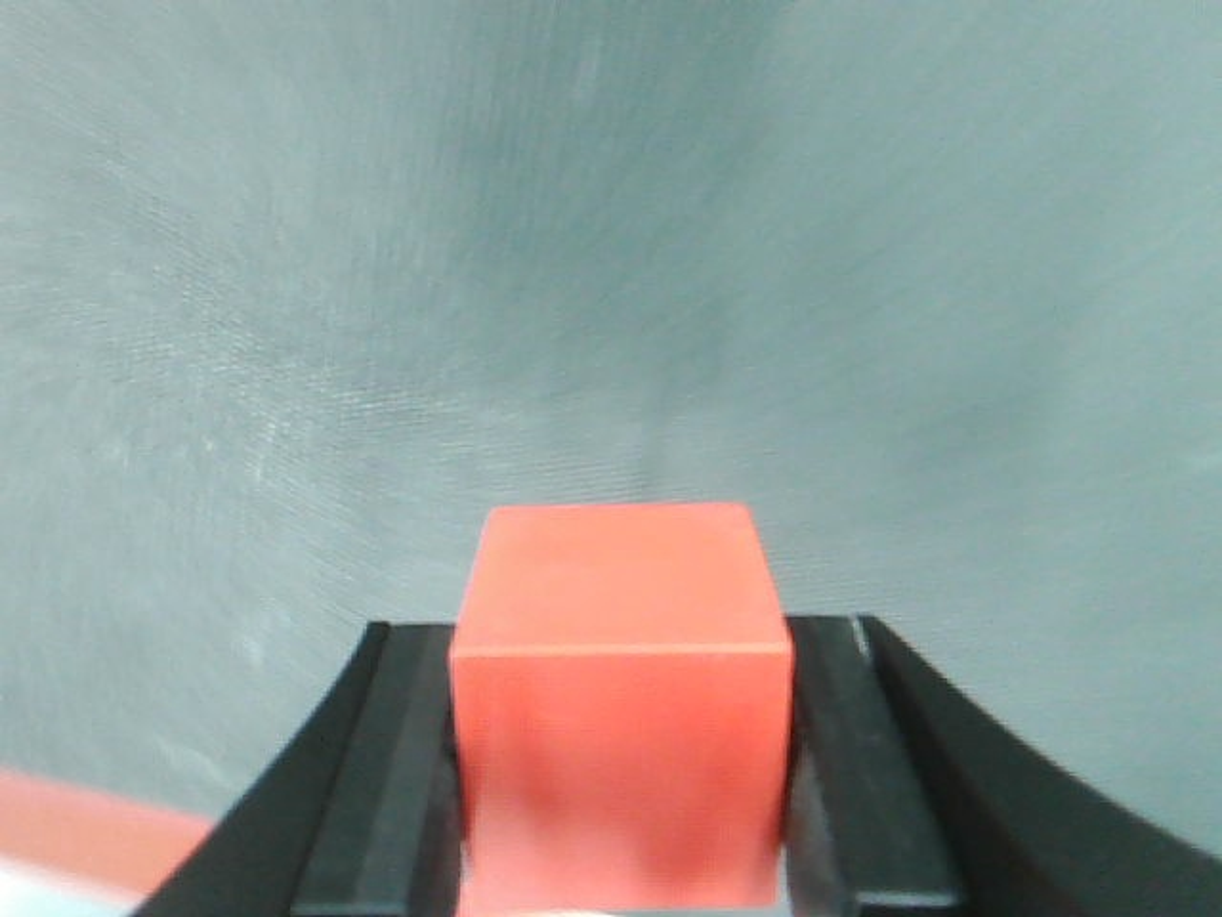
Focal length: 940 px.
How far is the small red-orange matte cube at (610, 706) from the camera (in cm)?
9.2
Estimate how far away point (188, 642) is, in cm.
21.8
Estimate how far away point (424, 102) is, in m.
0.189
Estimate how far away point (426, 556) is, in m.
0.210
